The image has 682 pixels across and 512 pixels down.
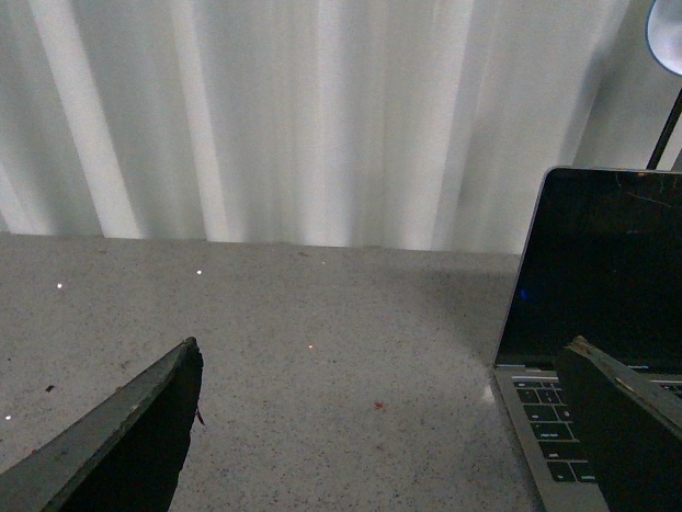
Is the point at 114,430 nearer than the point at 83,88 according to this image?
Yes

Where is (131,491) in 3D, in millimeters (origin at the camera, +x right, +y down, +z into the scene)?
(-35, 39, 72)

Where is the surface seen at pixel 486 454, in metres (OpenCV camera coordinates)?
(0.119, 0.162, 0.354)

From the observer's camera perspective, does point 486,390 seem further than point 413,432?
Yes

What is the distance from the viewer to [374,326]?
1.613 feet

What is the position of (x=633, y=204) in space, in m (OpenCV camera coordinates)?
(0.233, -0.041, 0.346)

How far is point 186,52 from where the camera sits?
1.679ft

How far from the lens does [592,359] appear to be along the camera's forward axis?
90 mm

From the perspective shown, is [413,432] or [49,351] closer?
[413,432]

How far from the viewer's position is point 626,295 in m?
0.387

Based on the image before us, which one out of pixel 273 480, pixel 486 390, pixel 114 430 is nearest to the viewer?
pixel 114 430

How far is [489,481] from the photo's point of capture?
333 mm

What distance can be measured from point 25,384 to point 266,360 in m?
0.225

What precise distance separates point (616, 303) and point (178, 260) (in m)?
0.520

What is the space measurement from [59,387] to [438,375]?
0.359 metres

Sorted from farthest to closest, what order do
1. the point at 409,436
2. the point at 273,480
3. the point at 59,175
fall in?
the point at 59,175, the point at 409,436, the point at 273,480

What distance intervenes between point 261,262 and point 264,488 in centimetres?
33.0

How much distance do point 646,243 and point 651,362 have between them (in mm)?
138

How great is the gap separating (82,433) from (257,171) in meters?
0.567

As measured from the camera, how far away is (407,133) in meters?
0.560

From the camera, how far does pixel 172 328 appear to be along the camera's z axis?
1.571ft

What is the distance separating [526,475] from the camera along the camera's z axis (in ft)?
1.109

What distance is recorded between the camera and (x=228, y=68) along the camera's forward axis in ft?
1.737
